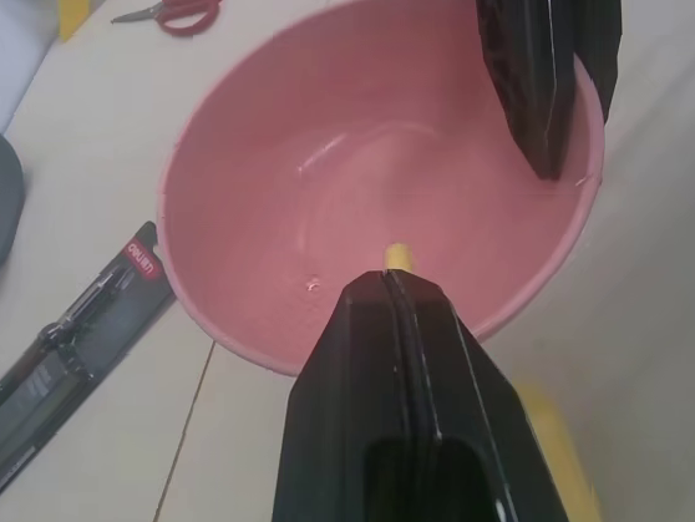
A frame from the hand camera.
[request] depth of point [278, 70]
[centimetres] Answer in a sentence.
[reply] The distance from the camera to point [278, 70] is 17.3 cm.
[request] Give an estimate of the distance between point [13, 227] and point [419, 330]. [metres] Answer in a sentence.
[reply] The distance from point [13, 227] to point [419, 330] is 0.456 m.
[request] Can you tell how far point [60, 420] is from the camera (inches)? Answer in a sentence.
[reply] The camera is separated from point [60, 420] by 12.4 in.
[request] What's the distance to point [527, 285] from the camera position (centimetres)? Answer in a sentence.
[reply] Measured from the camera, point [527, 285] is 11.2 cm away.
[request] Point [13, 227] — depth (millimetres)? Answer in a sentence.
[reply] In camera coordinates, point [13, 227] has a depth of 415 mm.
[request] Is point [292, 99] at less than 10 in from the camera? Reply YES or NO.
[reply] YES
